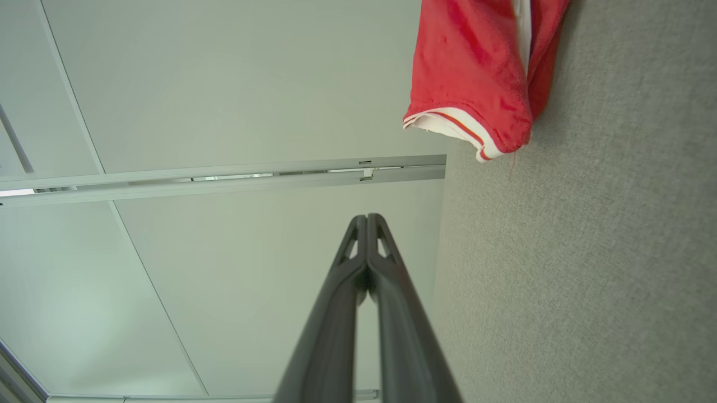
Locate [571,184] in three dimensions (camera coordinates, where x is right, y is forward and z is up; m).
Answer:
(0.114, 0.144, 0.007)

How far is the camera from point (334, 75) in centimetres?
50.8

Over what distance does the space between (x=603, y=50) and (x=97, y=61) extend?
711 mm

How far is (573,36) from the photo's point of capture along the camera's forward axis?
0.435 ft

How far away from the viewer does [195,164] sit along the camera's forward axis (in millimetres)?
553

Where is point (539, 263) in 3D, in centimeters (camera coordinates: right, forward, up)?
(11.7, 17.5, -4.2)

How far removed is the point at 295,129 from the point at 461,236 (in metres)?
0.377

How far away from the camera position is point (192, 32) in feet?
1.542

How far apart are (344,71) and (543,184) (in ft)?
1.423

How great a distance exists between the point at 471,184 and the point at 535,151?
0.088 m

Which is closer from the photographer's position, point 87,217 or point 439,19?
point 439,19

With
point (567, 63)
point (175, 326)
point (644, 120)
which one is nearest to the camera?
point (644, 120)

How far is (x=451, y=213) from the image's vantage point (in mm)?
317

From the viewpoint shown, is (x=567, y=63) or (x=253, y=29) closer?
(x=567, y=63)

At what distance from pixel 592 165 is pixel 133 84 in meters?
0.668

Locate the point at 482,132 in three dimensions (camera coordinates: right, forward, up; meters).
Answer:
(0.078, 0.171, 0.041)

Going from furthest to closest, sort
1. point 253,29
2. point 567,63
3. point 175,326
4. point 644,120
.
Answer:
point 175,326 > point 253,29 > point 567,63 > point 644,120

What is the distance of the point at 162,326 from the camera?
0.725 metres

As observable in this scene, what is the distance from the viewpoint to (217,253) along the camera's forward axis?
62.9cm

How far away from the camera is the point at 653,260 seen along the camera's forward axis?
0.351 feet

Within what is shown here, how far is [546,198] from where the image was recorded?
16.2cm

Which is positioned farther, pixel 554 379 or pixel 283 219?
pixel 283 219

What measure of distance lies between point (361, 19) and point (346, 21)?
2.7 cm
